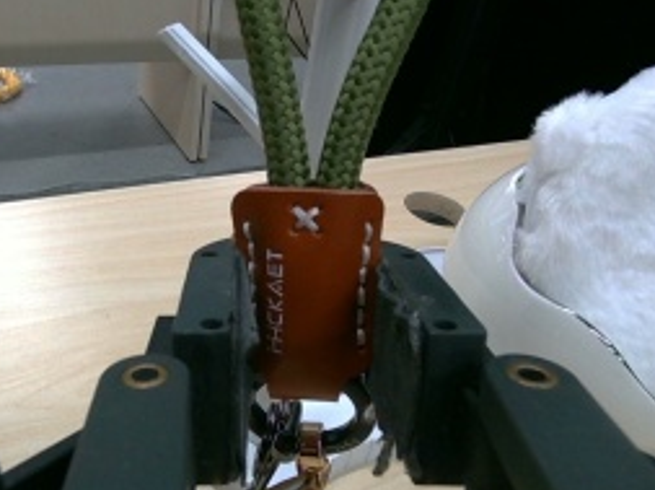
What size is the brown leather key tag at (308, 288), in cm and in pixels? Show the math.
True span ~ 3.7 cm
Edges: (308, 190), (308, 397)
Span in pixels = 397 - 190 = 207 px
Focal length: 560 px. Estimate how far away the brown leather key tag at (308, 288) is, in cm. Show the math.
Distance from the camera = focal length * true span / span in pixels = 560 * 3.7 / 207 = 10.0 cm
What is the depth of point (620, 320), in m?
0.202
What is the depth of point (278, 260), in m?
0.097
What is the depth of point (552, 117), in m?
0.201
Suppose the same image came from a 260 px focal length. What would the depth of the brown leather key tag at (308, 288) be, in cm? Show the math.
Distance from the camera = focal length * true span / span in pixels = 260 * 3.7 / 207 = 4.6 cm
